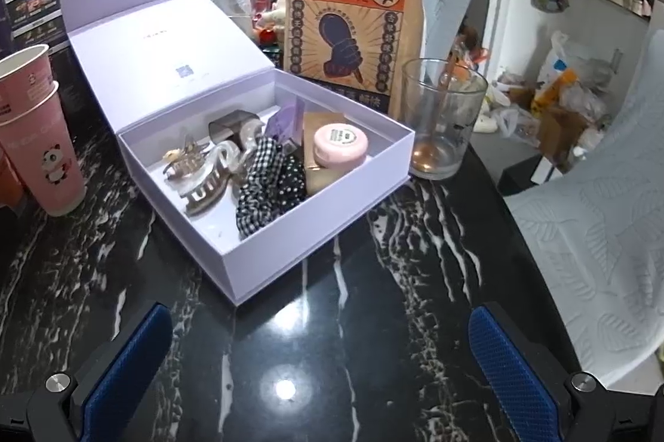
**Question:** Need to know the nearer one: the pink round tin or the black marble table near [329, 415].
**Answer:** the black marble table

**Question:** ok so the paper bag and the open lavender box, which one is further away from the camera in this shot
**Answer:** the paper bag

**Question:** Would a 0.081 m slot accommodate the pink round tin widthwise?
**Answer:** yes

